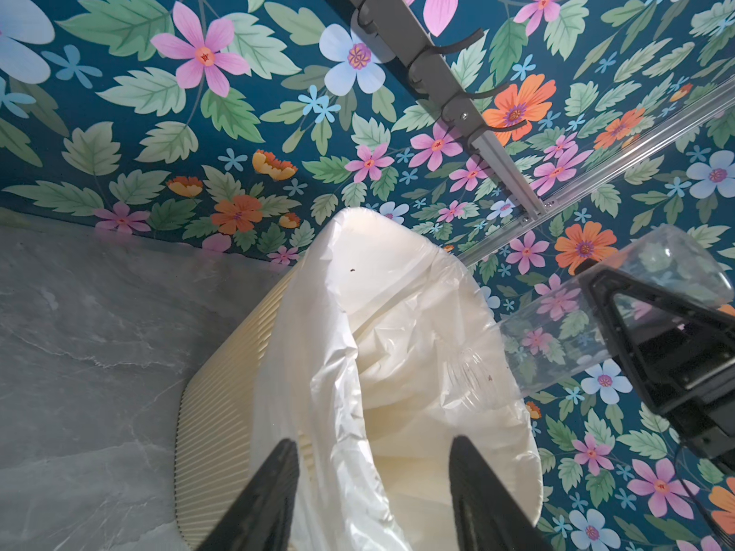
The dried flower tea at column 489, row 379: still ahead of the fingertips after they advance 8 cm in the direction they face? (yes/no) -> yes
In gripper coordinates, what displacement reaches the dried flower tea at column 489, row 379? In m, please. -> You'd move 0.120 m right, 0.157 m down and 0.191 m forward.
